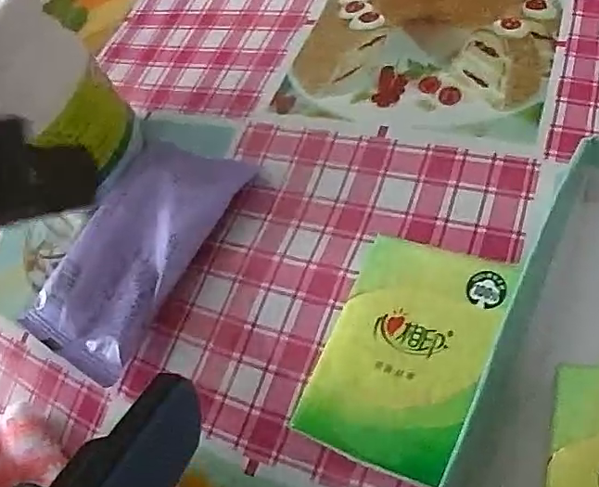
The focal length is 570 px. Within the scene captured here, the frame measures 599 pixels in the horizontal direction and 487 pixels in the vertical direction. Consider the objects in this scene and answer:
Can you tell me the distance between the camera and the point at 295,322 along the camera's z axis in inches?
7.20

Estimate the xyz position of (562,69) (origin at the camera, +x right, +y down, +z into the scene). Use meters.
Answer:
(0.099, -0.067, 0.195)

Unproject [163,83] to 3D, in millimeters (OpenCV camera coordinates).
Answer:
(-69, -76, 269)

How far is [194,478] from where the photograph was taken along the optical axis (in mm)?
168

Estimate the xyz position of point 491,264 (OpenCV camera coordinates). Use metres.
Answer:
(0.050, 0.006, 0.144)

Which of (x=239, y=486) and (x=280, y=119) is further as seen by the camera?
(x=280, y=119)

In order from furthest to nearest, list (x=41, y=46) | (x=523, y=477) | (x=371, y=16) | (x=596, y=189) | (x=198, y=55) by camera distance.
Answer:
(x=198, y=55) > (x=371, y=16) > (x=41, y=46) > (x=596, y=189) > (x=523, y=477)

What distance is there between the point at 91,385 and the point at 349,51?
17.0cm

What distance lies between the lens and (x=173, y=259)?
0.198 metres

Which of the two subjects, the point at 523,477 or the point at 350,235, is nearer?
the point at 523,477

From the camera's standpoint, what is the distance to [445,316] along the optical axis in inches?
5.58

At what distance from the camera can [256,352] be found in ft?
0.600

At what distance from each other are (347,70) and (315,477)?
0.159 m

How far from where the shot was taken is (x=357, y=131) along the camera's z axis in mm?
212

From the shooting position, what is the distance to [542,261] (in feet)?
0.482

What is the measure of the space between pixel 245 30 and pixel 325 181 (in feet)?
0.357

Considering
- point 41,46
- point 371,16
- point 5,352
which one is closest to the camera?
point 41,46

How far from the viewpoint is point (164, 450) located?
0.317 feet

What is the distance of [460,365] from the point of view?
5.30 inches

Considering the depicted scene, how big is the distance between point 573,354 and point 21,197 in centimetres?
14.6

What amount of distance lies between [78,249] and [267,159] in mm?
83

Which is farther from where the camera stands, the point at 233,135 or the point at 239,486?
the point at 233,135

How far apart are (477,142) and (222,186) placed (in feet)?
0.308
